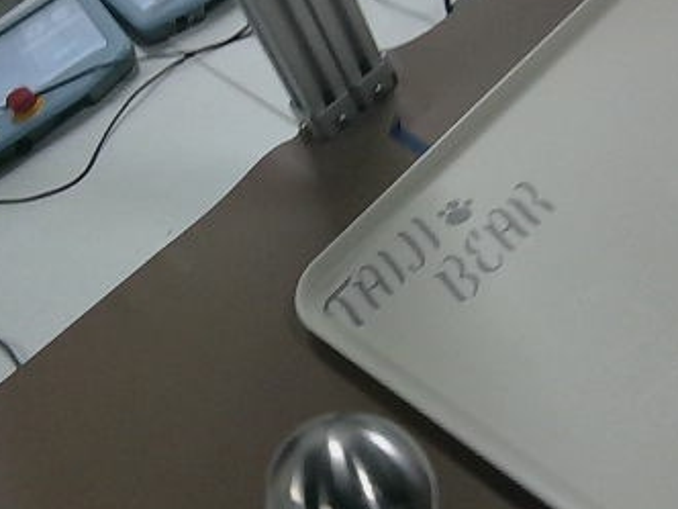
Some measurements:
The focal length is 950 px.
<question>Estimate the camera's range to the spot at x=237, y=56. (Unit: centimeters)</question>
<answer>99.8</answer>
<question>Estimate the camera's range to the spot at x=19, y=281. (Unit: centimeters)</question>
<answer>87.1</answer>
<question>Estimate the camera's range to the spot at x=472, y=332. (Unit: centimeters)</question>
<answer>49.7</answer>
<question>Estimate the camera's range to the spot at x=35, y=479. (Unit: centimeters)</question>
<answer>53.7</answer>
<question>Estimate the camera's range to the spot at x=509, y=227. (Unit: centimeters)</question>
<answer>53.6</answer>
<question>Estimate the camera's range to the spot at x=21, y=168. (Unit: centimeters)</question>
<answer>100.8</answer>
